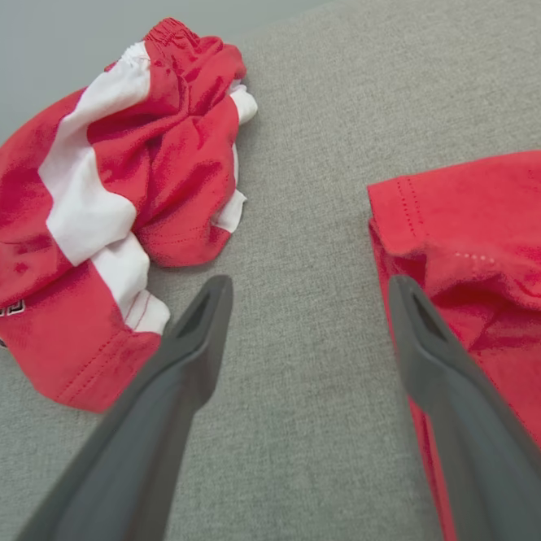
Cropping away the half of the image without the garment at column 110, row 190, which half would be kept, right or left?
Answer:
left
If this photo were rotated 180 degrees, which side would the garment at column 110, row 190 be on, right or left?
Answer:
right
